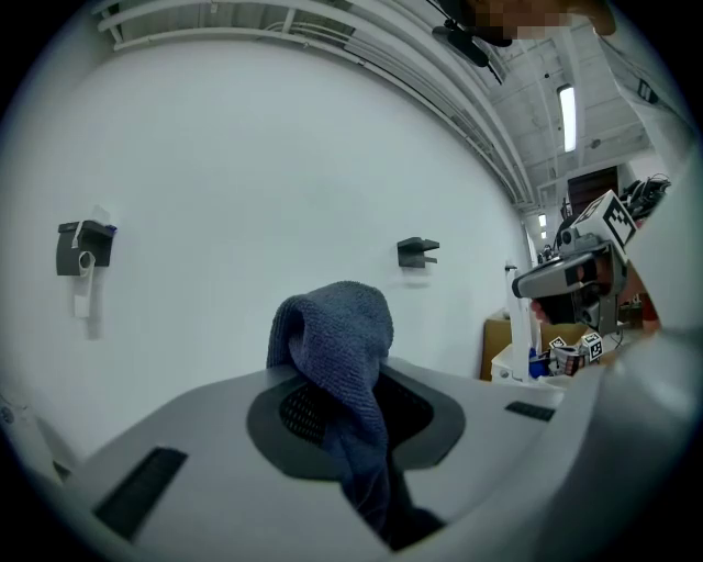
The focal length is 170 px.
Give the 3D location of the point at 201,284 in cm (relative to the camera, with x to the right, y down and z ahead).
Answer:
(-37.0, 1.5, 32.5)

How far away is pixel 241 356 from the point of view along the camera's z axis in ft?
1.165

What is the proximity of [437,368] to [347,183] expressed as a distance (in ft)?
3.061

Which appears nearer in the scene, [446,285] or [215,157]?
[215,157]

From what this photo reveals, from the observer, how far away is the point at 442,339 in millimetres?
745

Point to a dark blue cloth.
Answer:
[342, 330]

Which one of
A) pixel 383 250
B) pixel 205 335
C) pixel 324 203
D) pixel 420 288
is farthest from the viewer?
pixel 420 288

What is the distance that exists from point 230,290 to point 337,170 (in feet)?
1.755

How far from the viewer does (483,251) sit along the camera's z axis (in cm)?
113.7

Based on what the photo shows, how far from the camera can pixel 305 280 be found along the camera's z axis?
1.513 ft

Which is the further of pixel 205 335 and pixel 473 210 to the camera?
pixel 473 210

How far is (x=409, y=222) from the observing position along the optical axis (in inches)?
27.63

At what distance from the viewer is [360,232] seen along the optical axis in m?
0.569

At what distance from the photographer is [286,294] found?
1.411 ft

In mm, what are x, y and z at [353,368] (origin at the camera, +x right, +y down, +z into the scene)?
(1, 40, 68)

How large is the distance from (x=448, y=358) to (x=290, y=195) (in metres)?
1.036

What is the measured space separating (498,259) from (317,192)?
1.787m

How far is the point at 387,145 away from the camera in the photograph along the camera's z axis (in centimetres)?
71.1
